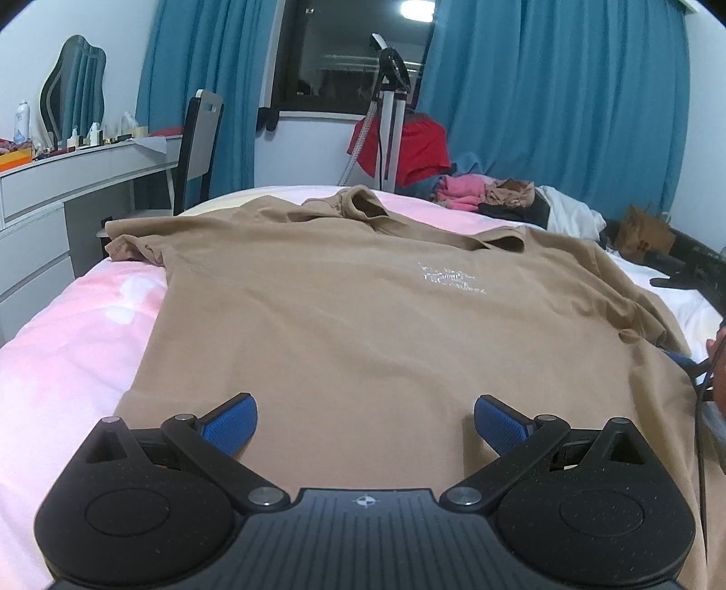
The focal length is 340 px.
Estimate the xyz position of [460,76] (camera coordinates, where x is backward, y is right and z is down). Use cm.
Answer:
(-121.3, 42.3, -108.3)

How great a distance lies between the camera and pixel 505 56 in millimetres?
1128

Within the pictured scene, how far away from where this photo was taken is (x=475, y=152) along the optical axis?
138.1 cm

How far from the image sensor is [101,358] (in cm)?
17.0

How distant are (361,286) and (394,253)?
0.080 meters

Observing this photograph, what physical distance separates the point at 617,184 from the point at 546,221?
32.56 inches

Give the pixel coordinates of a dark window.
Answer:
(345, 59)

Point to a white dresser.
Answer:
(54, 190)

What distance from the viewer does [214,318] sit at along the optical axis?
20.5 centimetres

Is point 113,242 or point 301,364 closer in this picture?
point 301,364

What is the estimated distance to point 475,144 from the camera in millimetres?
1362

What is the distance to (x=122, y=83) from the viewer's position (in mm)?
1049

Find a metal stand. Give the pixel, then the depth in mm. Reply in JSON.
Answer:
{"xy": [390, 113], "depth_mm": 922}

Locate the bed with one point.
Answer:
[68, 345]

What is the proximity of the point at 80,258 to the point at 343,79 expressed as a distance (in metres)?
1.555

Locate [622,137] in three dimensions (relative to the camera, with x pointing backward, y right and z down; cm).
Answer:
(-122.0, 135.1, -94.4)

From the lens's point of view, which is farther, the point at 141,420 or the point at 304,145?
the point at 304,145

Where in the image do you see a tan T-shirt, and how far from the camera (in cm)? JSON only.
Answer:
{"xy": [363, 317], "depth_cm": 23.2}

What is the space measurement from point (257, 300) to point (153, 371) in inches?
3.66

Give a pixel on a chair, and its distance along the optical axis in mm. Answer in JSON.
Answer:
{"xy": [199, 140], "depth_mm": 1029}

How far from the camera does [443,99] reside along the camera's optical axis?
1.272 m

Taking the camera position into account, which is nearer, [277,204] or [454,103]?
[277,204]

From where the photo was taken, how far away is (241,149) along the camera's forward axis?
141.1 cm
